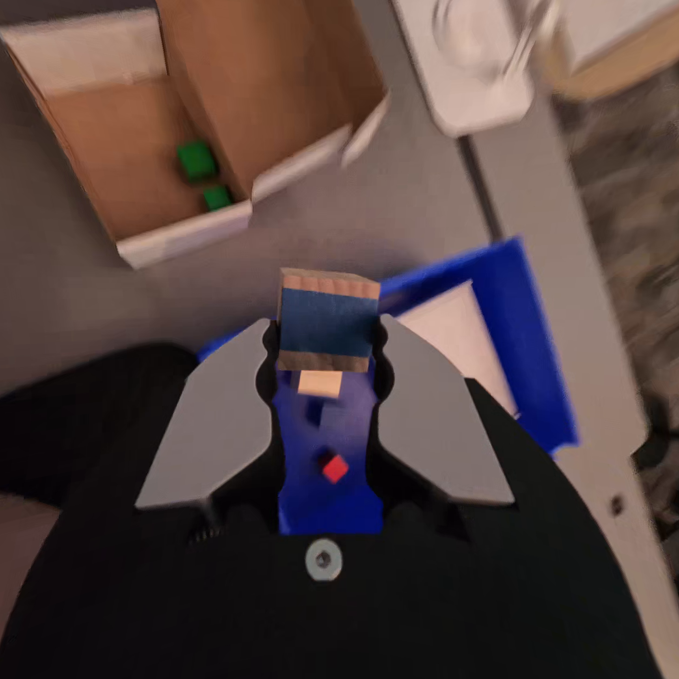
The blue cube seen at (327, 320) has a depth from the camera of 0.127 metres.
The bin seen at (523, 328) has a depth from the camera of 0.318 metres.
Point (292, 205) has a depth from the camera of 0.320 metres.
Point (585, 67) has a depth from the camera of 0.258 metres.
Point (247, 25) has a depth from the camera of 0.233 metres.
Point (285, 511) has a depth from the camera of 0.314 metres.
